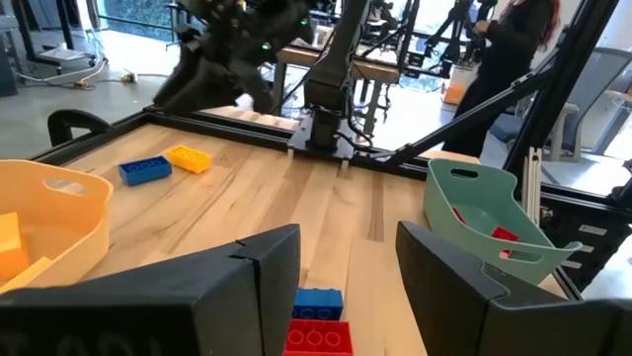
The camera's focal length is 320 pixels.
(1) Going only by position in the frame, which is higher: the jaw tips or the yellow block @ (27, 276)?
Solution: The jaw tips are higher in the frame.
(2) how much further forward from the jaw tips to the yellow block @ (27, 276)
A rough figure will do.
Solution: The yellow block @ (27, 276): 5 in.
